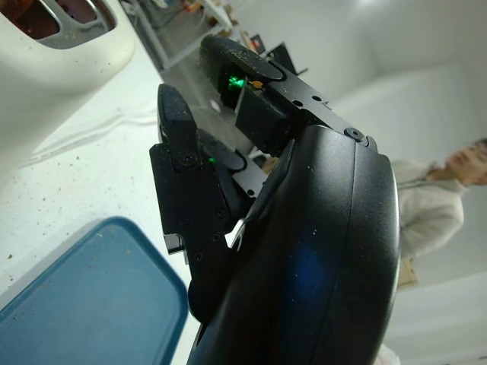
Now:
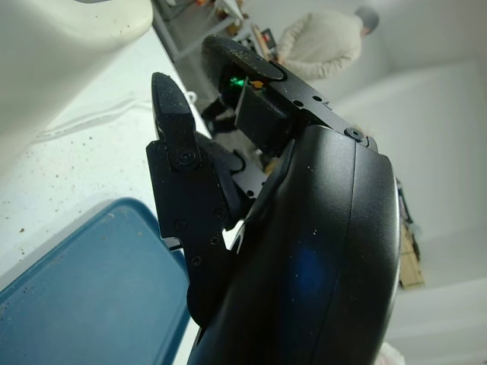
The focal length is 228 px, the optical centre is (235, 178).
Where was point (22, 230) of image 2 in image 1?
[10, 256]
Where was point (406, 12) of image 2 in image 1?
[392, 17]
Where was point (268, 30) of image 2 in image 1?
[257, 35]
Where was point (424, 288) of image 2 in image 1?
[418, 286]
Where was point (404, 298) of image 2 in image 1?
[399, 297]
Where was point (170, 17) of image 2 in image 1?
[160, 25]
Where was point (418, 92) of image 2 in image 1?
[405, 94]
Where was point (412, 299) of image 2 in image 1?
[407, 298]
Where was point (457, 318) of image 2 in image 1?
[452, 315]
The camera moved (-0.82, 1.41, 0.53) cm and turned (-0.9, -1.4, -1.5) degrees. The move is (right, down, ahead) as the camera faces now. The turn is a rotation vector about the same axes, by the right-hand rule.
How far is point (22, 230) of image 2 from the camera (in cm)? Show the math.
Match in image 1: (10, 256)
Lens distortion: too large to triangulate
Estimated depth ≈ 17.9 cm
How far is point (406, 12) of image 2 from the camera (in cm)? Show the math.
Match in image 1: (392, 17)
Lens distortion: too large to triangulate
Estimated depth ≈ 242.2 cm
